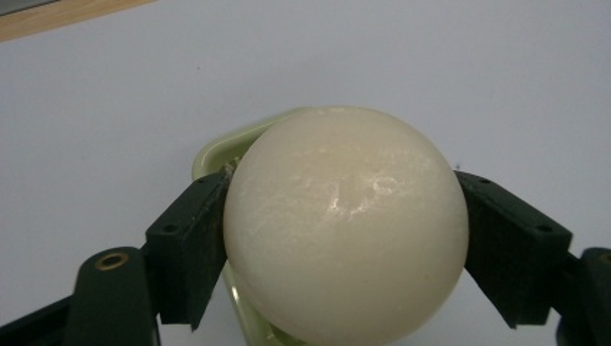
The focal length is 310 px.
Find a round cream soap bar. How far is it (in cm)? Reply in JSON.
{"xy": [346, 227], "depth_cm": 7.1}
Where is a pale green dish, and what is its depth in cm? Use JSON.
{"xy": [224, 152], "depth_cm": 17.2}
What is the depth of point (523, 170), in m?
0.195
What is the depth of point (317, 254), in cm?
7.0
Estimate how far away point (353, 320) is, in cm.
7.0
